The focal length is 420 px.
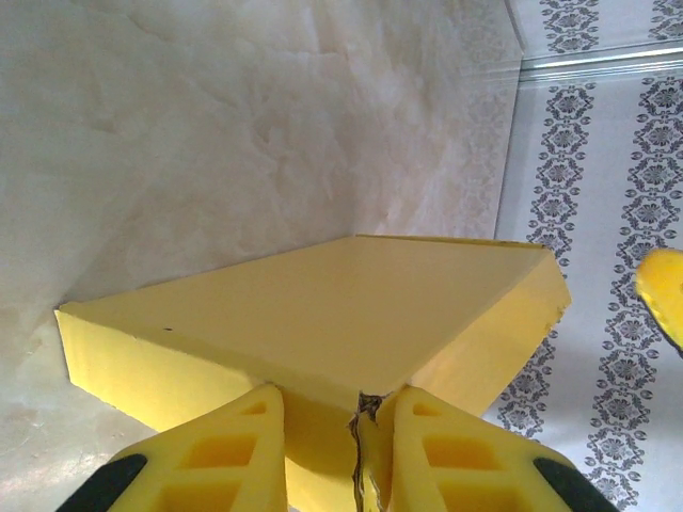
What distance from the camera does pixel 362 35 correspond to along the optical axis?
0.959 feet

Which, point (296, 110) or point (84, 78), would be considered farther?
point (296, 110)

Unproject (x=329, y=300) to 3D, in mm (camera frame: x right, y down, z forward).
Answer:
(-2, 14, 149)

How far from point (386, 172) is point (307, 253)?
0.448 ft

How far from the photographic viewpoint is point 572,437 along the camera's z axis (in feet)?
2.110

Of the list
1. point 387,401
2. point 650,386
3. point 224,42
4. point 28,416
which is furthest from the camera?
point 650,386

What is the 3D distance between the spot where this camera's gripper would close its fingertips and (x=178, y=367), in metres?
0.046

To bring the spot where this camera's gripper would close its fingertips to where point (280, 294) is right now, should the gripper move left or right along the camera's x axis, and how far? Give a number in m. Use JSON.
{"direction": "left", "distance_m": 0.021}

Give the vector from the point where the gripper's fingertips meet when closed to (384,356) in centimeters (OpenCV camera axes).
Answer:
(1.1, -1.1, 0.7)

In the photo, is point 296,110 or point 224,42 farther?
point 296,110

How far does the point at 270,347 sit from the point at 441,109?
385 millimetres

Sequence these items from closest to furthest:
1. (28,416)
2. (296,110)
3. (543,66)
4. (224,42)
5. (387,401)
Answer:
(387,401) < (28,416) < (224,42) < (296,110) < (543,66)

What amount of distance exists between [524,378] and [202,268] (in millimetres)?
646

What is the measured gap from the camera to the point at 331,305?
0.143m

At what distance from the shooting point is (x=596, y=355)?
0.640 metres

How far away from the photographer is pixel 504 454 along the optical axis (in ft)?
0.211

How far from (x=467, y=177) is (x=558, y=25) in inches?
12.37

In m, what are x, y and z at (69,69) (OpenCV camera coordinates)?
(-0.093, -0.067, 0.146)

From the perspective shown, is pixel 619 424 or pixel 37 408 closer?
pixel 37 408

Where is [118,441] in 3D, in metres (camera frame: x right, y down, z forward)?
(-0.092, 0.078, 0.178)

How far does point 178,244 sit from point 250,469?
14.9 cm

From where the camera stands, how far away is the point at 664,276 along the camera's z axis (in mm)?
228

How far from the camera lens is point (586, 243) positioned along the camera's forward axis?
66.7 cm

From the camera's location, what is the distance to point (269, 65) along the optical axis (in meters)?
0.224

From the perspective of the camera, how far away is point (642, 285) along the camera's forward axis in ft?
0.768

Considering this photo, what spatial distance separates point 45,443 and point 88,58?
0.466ft

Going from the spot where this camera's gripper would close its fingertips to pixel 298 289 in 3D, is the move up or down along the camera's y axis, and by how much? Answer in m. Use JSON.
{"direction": "up", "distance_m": 0.022}
